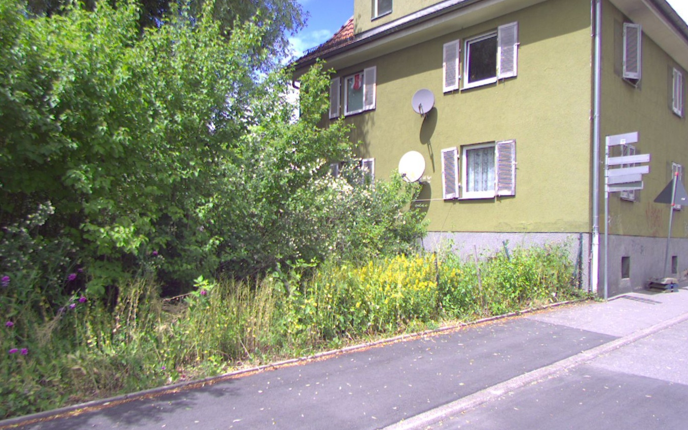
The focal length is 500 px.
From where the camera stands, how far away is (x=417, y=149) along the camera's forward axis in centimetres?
1425

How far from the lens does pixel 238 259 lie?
292 inches

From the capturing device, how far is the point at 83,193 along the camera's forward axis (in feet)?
19.1

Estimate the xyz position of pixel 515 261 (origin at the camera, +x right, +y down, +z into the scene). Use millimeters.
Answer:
(3231, 866, 9870)

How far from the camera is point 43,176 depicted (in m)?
5.02

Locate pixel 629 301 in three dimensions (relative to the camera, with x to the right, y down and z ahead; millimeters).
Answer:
(5865, 1724, 10939)

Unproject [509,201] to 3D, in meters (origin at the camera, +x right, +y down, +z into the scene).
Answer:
(3.94, -0.31, 12.47)

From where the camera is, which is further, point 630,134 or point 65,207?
point 630,134

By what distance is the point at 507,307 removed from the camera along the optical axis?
28.0 feet

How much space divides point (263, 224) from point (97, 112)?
3679 millimetres

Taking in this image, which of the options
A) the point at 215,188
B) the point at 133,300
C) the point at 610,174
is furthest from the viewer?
the point at 610,174

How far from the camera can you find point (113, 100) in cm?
508

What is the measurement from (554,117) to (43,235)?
34.8ft

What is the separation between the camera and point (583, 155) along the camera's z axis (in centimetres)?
1134

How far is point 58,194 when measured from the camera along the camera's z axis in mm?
5359

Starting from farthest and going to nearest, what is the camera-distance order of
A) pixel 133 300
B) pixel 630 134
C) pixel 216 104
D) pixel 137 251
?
pixel 630 134 > pixel 216 104 > pixel 133 300 > pixel 137 251

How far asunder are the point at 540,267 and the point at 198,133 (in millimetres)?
7094

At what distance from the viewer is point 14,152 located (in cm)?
455

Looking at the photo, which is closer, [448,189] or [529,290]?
[529,290]

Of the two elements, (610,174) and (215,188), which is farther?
(610,174)

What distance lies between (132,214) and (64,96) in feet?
5.19

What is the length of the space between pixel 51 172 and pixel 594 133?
1047cm

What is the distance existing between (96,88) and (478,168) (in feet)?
33.9
